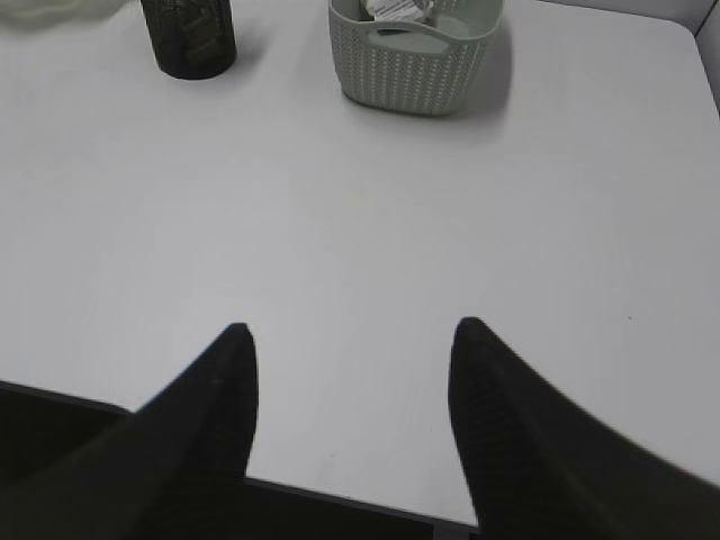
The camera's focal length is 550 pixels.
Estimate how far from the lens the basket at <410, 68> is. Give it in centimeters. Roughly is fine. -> 47 centimeters
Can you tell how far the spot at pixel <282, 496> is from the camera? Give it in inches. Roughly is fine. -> 13 inches
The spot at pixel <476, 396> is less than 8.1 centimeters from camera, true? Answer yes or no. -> no
